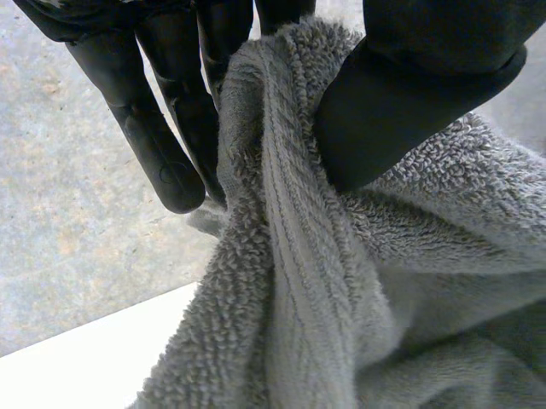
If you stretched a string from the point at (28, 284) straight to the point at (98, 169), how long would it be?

225 mm

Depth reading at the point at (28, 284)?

563 mm

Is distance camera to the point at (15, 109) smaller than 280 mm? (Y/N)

N

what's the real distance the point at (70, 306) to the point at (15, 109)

344 mm

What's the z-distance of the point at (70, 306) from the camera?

590 mm

